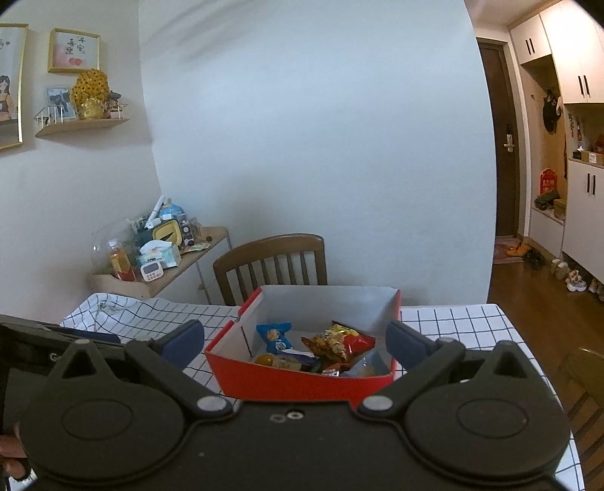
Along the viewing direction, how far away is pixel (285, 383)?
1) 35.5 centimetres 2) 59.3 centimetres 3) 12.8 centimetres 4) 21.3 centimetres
1
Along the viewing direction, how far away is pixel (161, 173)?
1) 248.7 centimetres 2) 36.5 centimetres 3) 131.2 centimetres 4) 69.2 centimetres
3
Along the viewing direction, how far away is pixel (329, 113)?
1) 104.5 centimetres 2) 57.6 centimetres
1
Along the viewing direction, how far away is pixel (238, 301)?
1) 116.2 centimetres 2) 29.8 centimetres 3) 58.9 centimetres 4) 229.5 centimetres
1
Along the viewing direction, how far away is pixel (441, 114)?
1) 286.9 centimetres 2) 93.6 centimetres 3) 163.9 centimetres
2
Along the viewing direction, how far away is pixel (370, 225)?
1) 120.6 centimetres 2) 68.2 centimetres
1
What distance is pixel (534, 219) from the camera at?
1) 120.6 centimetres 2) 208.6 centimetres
2
